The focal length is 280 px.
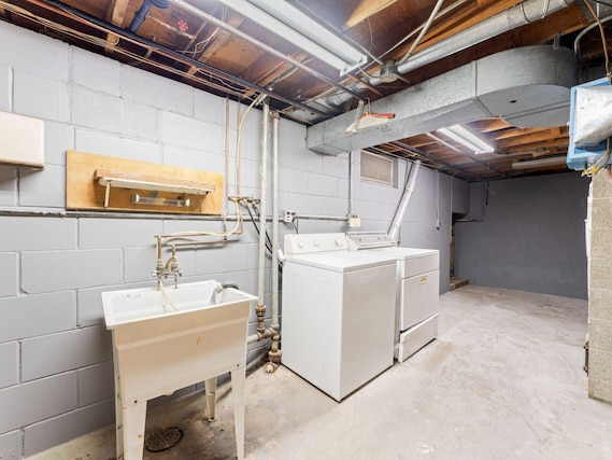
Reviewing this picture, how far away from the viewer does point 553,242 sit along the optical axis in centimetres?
486

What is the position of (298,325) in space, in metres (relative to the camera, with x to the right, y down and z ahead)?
(-0.05, 0.77, 2.23)

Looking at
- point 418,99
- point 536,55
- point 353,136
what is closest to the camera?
point 536,55

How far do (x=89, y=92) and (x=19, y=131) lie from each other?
1.38 feet

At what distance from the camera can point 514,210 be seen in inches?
207

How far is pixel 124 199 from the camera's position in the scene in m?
1.75

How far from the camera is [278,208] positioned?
2448 mm

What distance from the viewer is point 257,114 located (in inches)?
92.4

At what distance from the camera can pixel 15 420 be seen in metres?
1.49

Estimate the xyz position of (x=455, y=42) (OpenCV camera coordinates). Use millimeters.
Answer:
(774, -965, 1396)

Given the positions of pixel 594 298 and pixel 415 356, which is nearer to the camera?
pixel 594 298

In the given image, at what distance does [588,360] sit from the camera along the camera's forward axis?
1926 mm

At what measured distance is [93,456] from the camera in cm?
152

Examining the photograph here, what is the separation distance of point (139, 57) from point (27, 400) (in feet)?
6.44

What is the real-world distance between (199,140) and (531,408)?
2.99 metres

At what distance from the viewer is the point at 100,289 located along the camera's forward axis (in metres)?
1.70

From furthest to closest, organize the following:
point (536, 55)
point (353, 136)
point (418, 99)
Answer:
1. point (353, 136)
2. point (418, 99)
3. point (536, 55)

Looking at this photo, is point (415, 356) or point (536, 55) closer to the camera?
point (536, 55)

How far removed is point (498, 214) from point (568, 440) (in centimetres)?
483

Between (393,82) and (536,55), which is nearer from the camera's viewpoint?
(536,55)

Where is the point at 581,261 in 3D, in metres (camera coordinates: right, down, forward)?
(4.78, 0.54, 4.59)

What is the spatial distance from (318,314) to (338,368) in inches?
15.4

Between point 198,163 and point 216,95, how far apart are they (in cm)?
55
